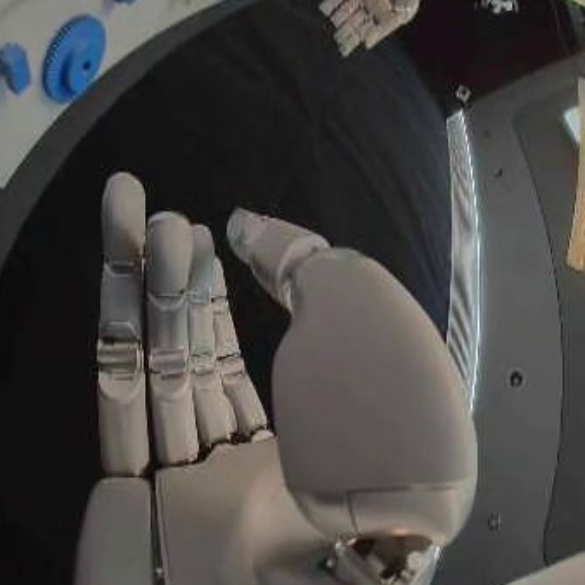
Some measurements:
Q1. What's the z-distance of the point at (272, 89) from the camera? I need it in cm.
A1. 74.7 centimetres

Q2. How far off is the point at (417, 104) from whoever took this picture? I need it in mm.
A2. 1433 millimetres

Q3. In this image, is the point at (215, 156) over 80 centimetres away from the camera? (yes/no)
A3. No

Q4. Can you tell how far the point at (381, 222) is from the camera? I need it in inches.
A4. 40.5 inches

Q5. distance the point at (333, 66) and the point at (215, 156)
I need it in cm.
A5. 76.8 centimetres

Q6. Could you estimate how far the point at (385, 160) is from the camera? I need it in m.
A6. 1.087 metres

